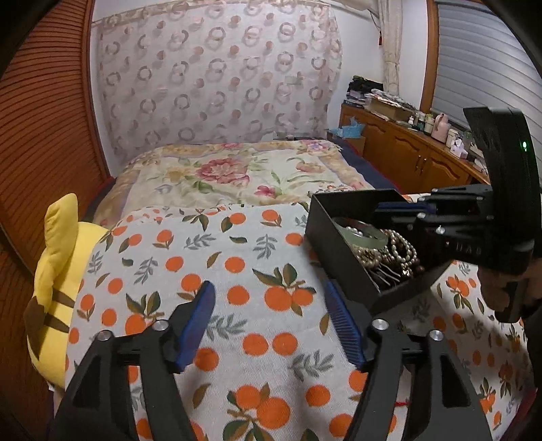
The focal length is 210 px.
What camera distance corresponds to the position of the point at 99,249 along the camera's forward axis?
0.688ft

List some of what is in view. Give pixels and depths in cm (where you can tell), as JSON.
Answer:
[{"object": "orange-print cloth", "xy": [237, 271], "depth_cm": 20.8}, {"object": "pale green bangle", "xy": [366, 237]}, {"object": "wooden cabinet", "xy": [413, 159], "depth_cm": 125.0}, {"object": "black jewelry box", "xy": [341, 237], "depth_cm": 17.2}, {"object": "yellow plush toy", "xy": [57, 271]}, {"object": "floral quilt", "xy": [230, 176], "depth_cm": 94.6}]

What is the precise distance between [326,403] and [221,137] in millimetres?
2073

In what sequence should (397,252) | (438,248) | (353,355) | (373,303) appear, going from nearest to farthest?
(353,355) < (438,248) < (373,303) < (397,252)

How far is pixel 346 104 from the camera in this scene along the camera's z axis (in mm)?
1834

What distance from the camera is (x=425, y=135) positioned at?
1.23 metres

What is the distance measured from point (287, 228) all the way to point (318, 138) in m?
2.09

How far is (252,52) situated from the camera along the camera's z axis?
4.413ft

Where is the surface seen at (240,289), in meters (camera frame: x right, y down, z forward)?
(-0.029, 0.056, 0.193)

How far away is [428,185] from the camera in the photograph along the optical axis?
1.16 metres

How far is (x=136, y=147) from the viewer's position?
1.59 meters

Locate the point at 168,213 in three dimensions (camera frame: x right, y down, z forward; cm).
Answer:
(-28.9, -4.8, 53.9)

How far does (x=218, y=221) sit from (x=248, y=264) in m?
0.08

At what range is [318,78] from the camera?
161.1cm

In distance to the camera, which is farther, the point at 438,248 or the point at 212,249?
the point at 212,249

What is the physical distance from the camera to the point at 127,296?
0.560ft

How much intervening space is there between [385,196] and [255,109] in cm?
188.2

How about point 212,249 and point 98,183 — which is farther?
point 98,183
